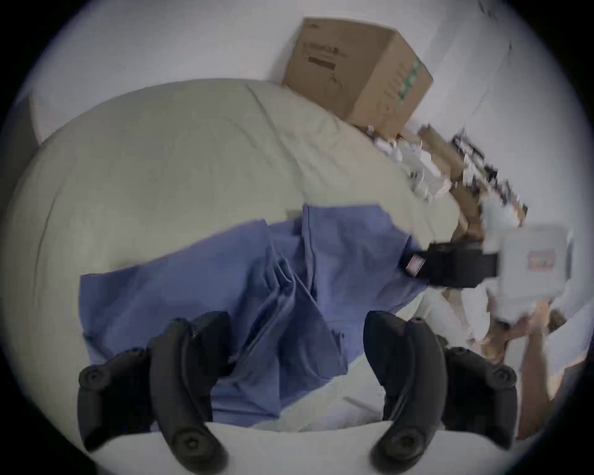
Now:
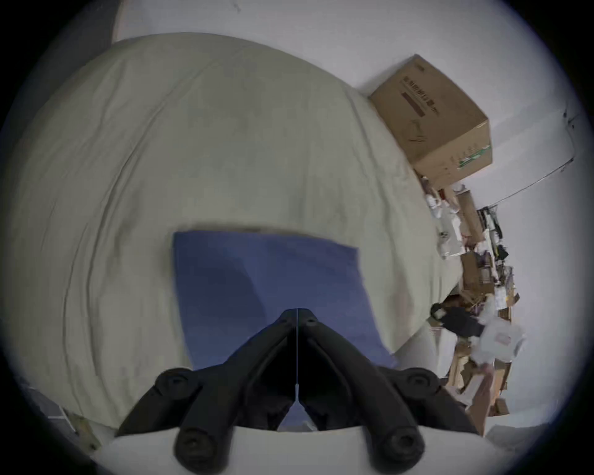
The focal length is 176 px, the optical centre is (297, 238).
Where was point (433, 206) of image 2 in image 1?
[389, 150]
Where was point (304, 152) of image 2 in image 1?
[164, 157]
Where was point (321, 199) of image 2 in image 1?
[176, 195]
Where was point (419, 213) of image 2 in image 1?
[366, 160]
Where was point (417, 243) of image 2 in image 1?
[372, 193]
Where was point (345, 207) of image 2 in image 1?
[214, 190]
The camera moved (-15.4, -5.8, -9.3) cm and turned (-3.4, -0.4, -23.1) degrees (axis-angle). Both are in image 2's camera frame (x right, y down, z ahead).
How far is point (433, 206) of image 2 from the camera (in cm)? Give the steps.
Same point in image 1: (389, 150)
Lens distortion: too large to triangulate
Estimated depth: about 62.9 cm
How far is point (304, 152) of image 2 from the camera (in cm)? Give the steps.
Same point in image 1: (164, 157)
Lens distortion: too large to triangulate
Estimated depth: about 29.4 cm
